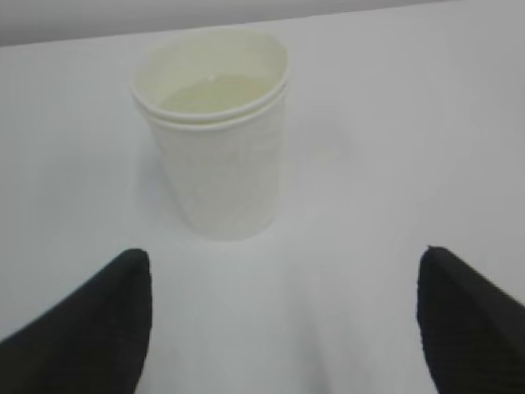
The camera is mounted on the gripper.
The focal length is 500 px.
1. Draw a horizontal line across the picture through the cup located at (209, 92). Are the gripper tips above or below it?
Below
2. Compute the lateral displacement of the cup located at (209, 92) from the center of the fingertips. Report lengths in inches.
Left 1.4 inches
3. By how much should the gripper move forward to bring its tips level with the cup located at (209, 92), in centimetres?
14.0 centimetres
